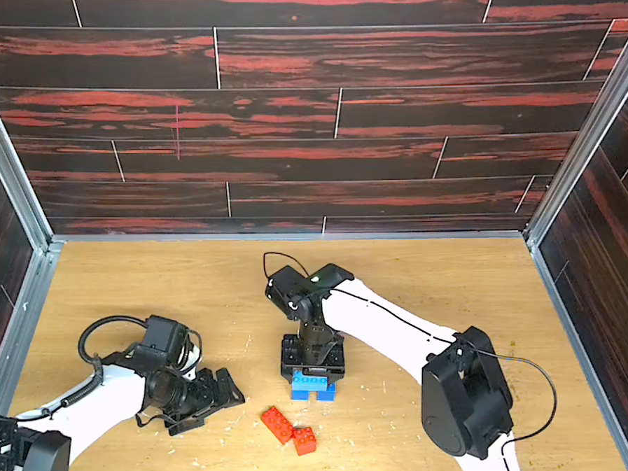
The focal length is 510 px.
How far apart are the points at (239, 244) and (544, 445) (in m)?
0.739
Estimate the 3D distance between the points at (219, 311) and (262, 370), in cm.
17.1
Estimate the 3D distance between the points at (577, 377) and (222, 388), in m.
0.694
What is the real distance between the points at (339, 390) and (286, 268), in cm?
29.4
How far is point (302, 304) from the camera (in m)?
0.713
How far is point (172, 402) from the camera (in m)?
0.766
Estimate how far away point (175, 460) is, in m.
0.896
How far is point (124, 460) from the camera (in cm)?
90.2
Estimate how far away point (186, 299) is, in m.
1.111
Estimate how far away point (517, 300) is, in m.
1.110
